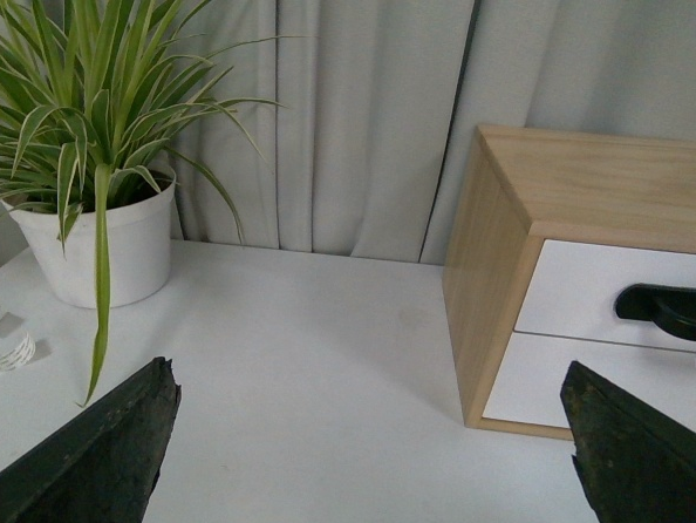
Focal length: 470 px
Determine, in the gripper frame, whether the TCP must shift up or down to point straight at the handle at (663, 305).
Down

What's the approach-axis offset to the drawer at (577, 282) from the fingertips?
21.0 cm

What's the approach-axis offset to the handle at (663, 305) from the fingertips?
18.9 cm

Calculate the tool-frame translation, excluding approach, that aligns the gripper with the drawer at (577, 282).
17.3 cm right / 9.2 cm down

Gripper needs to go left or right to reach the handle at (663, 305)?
Right

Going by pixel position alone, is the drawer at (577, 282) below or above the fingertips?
Above

